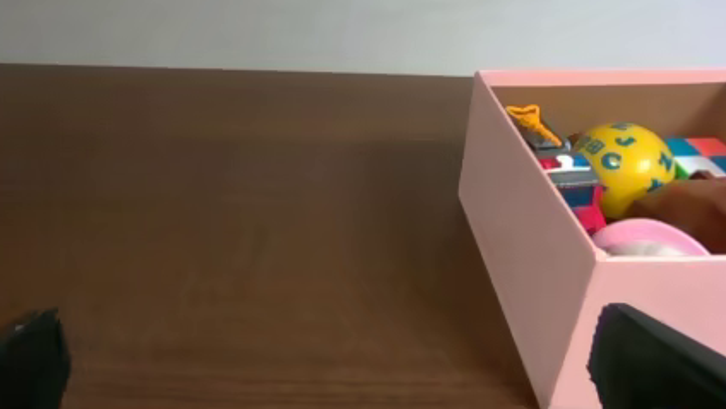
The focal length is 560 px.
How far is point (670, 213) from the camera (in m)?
0.315
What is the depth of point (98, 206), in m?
0.415
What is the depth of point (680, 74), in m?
0.383
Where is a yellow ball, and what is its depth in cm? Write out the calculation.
Pixel: (630, 158)
Opposite edges: (612, 125), (643, 196)
Size in the image = sqrt((643 - 612)^2 + (196 - 125)^2) = 77 px
Physical size ≈ 5.1 cm
Depth = focal length * physical size / size in the image = 560 * 5.1 / 77 = 37.1 cm
